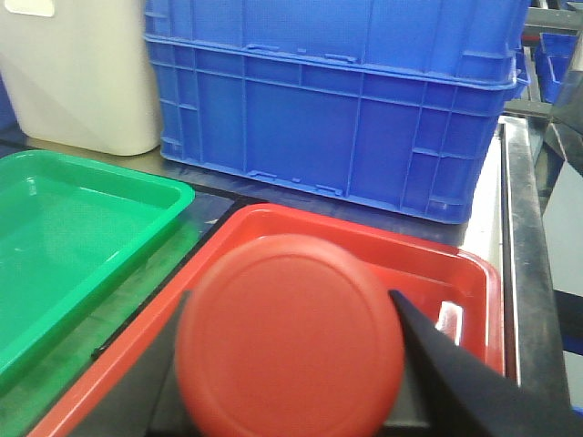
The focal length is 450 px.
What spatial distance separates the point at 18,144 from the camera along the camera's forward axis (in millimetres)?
657

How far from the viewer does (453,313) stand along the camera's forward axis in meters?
0.401

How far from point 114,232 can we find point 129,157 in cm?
18.3

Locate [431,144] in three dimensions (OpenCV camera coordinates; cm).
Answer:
(14.9, -6.5, 48.0)

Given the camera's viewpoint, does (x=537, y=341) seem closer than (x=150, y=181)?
Yes

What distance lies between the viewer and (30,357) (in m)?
0.331

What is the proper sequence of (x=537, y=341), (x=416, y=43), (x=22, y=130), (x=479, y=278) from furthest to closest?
1. (x=22, y=130)
2. (x=416, y=43)
3. (x=479, y=278)
4. (x=537, y=341)

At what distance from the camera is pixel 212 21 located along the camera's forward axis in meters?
0.507

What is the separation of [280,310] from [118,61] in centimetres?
55.6

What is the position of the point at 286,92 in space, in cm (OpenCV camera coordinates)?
(-0.5, -12.8, 51.2)

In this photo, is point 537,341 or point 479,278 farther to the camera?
point 479,278

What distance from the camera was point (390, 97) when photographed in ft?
1.542

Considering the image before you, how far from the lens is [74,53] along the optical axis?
1.819ft

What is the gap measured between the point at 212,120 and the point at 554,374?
0.440m

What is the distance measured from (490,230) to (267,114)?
0.288 meters

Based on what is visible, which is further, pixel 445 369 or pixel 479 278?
pixel 479 278

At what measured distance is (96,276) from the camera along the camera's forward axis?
384mm

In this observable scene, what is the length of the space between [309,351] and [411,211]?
46.7 cm

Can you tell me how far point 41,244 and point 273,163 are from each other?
0.272 m

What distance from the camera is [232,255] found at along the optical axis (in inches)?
3.34

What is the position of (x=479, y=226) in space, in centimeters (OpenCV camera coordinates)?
(21.5, 2.4, 51.5)

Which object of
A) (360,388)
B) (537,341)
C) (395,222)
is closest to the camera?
(360,388)

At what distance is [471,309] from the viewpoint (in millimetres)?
392
